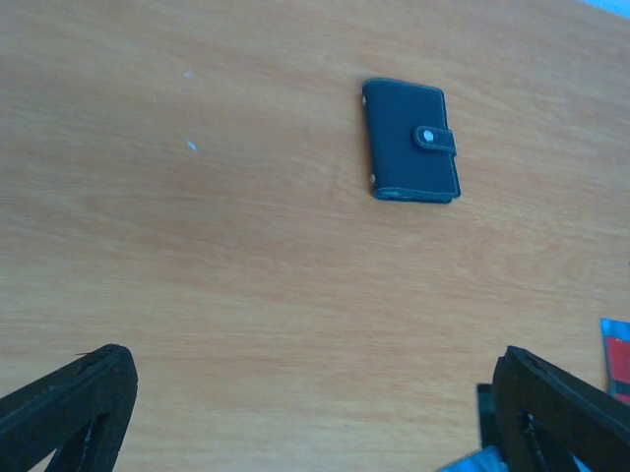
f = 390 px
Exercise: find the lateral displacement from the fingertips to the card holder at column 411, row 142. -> right 3.0 inches
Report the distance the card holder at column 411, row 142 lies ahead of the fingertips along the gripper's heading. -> about 9.7 inches
